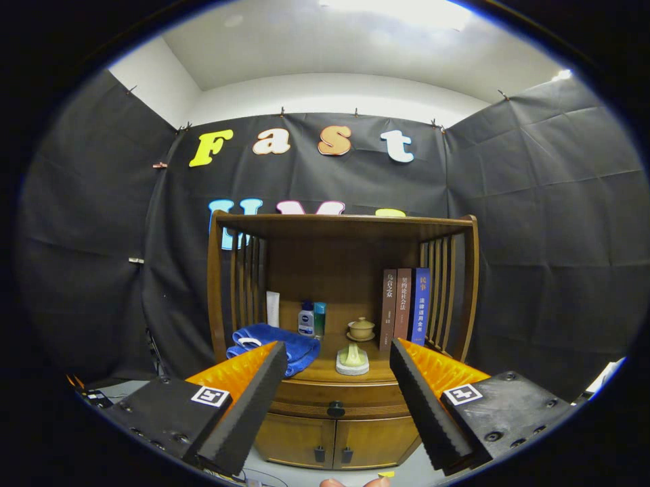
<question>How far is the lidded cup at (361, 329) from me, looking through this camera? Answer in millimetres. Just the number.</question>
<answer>626</answer>
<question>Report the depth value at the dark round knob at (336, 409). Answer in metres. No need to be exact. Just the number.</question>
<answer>0.36</answer>
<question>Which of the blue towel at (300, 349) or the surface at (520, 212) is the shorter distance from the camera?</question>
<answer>blue towel at (300, 349)</answer>
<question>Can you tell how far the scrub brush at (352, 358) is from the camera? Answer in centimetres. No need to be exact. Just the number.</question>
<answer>43</answer>
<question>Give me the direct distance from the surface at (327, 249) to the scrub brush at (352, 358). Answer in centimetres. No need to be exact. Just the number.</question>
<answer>44</answer>
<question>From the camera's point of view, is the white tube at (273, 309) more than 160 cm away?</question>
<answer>No</answer>
